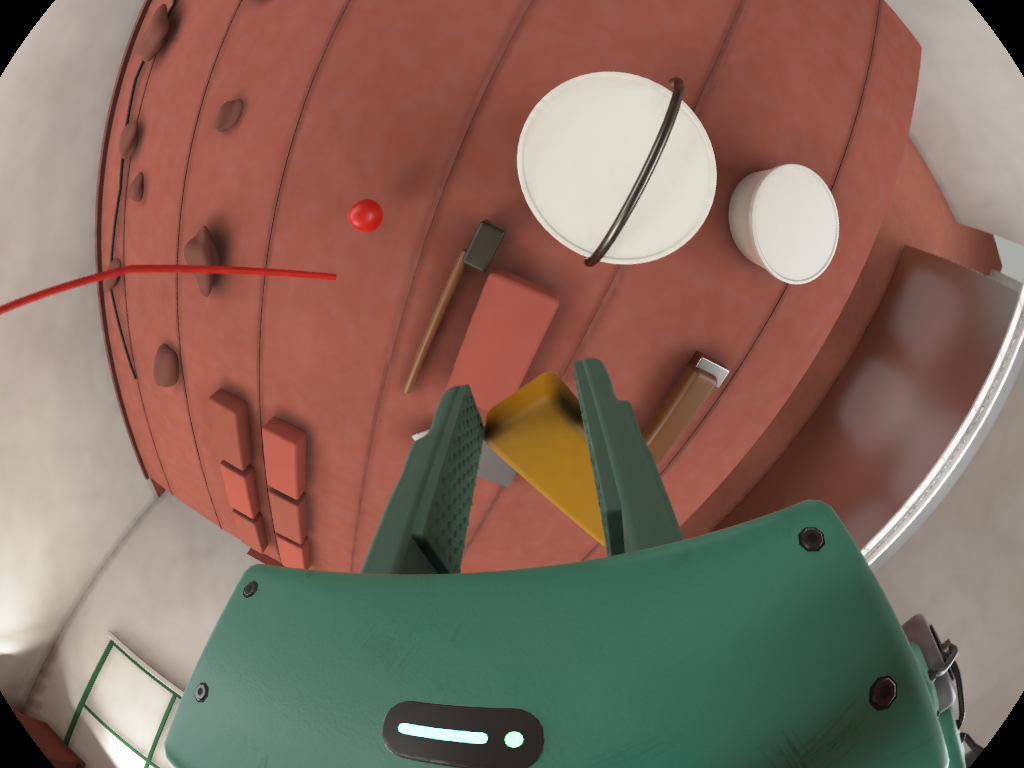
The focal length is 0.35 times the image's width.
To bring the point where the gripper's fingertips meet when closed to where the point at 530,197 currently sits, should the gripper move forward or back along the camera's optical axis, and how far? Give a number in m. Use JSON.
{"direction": "forward", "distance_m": 0.186}

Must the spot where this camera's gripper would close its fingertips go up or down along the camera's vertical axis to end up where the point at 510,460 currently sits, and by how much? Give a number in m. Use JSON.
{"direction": "down", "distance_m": 0.030}

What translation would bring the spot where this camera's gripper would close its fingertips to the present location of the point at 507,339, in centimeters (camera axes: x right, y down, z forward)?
(-1.3, -6.6, 38.7)

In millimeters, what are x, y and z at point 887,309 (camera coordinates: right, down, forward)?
(1853, -368, 1049)

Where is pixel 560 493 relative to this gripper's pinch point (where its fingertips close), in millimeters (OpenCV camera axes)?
(14, 47, 1)

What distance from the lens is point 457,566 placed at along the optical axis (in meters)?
0.08

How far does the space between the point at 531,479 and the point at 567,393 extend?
0.128 ft

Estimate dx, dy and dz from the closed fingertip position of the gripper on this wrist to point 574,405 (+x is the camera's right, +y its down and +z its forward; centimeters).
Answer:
(1.7, 0.8, -1.3)

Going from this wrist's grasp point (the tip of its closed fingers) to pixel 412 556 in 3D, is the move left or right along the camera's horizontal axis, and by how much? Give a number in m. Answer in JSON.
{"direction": "left", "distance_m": 0.028}

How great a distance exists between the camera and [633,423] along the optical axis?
0.286ft

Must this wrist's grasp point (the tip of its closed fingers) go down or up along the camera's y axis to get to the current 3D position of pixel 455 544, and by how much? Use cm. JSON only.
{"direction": "down", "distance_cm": 4.3}

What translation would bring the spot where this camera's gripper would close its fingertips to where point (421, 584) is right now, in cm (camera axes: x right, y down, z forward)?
(-2.0, 3.0, -9.9)

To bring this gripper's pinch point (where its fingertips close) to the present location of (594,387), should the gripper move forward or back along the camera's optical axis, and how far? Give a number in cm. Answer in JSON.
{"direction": "back", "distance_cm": 3.9}

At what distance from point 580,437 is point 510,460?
0.03 meters

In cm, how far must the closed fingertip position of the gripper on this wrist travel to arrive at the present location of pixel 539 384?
1.4

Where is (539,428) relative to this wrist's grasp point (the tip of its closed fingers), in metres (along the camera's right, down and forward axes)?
(0.004, 0.017, -0.017)

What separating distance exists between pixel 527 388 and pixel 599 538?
89mm

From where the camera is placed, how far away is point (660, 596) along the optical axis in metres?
0.04

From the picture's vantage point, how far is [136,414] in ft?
2.61

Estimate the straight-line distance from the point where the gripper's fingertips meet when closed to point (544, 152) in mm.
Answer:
285
